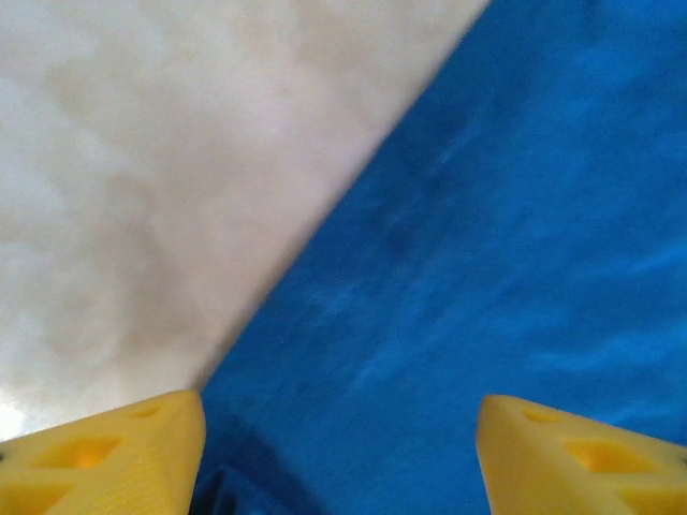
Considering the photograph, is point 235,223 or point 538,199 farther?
point 538,199

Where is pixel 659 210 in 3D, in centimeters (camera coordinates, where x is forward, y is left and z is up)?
(15.3, -11.9, 1.8)

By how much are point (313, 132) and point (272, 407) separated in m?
0.08

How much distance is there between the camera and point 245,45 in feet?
0.33

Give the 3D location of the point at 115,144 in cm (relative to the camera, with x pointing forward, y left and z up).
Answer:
(9.5, 5.0, 2.6)

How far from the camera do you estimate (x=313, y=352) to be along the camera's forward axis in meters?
0.12

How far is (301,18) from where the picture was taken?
0.10 m

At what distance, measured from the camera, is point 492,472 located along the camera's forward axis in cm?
8.8

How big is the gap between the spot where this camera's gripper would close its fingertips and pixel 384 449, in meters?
0.05

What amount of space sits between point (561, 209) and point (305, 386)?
10.1 centimetres

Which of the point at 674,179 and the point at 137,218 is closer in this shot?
the point at 137,218

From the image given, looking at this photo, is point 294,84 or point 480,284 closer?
point 294,84

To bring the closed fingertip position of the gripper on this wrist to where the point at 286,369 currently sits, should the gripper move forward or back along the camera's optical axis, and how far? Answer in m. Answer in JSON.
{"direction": "forward", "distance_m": 0.024}

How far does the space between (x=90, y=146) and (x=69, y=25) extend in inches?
0.98

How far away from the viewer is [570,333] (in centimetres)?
15.0

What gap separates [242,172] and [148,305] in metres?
0.04

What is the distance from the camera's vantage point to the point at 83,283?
9.8 cm

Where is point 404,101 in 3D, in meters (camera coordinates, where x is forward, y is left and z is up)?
(0.117, -0.019, 0.044)

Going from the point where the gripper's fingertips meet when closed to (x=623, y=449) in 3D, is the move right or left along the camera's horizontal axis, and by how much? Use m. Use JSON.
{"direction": "right", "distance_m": 0.047}

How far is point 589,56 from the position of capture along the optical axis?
0.13 metres

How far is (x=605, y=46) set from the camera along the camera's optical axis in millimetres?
133

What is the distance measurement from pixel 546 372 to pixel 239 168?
125 millimetres

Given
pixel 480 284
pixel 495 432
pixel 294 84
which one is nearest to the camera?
pixel 495 432

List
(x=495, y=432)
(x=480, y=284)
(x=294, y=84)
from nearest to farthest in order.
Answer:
(x=495, y=432)
(x=294, y=84)
(x=480, y=284)

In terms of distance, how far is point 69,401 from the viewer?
0.331 ft

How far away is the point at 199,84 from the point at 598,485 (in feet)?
0.35

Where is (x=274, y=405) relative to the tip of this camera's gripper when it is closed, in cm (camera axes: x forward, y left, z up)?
(2.4, 1.8, -0.6)
